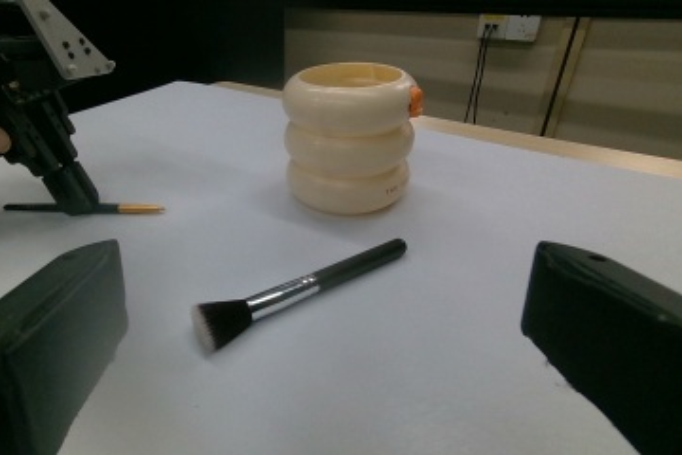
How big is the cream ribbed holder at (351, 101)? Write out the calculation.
Actual size ~ 9.7 cm
Edges: (285, 138), (413, 138)
Size in pixels = 413 - 285 = 128 px
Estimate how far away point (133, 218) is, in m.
0.340
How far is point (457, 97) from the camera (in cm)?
146.7
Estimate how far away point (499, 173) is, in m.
0.374
